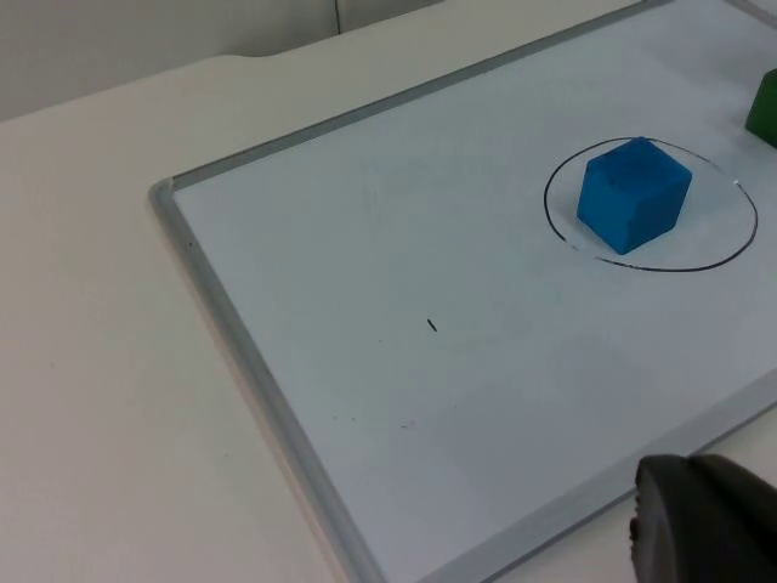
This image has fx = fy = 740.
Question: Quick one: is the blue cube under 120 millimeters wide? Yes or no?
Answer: Yes.

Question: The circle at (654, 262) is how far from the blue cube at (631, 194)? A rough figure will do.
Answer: 57 millimeters.

